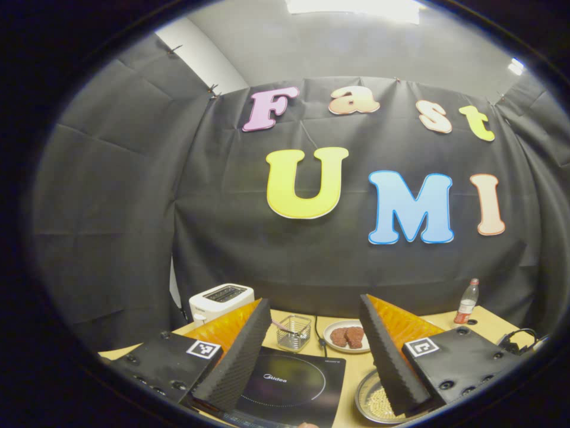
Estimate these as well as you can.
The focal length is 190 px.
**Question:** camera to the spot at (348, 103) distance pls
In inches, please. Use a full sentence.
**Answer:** Measured from the camera, the spot at (348, 103) is 30.5 in away.

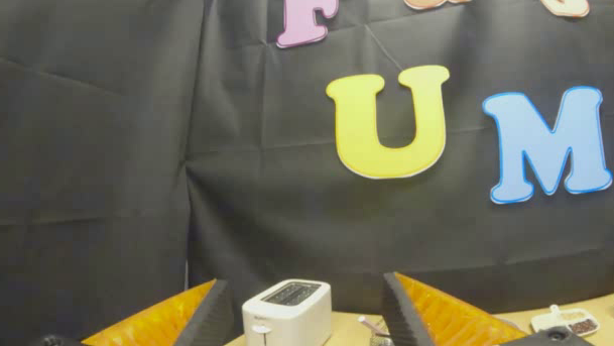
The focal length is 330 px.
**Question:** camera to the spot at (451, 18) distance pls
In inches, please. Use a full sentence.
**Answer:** Measured from the camera, the spot at (451, 18) is 31.8 in away.

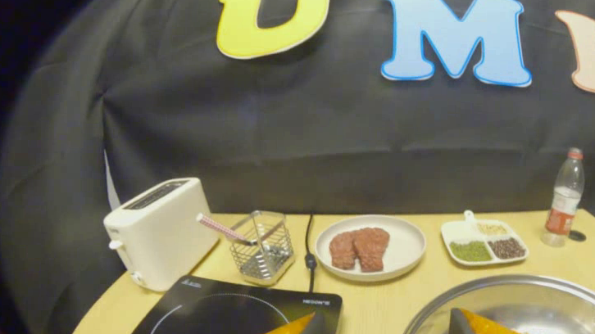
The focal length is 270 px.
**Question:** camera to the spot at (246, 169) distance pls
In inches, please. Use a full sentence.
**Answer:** Measured from the camera, the spot at (246, 169) is 27.4 in away.

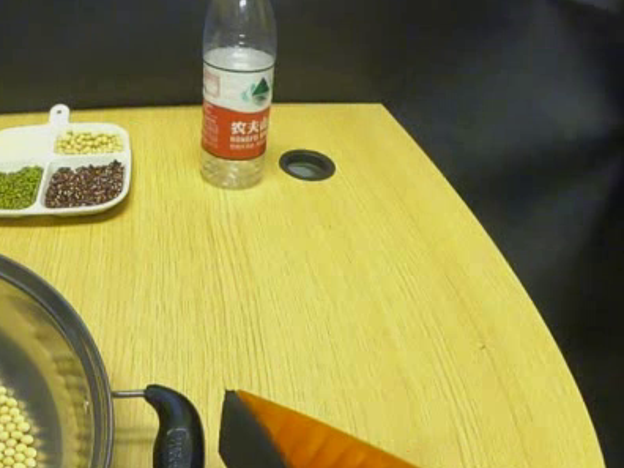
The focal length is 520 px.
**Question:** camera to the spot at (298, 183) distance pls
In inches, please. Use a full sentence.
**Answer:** Measured from the camera, the spot at (298, 183) is 18.8 in away.

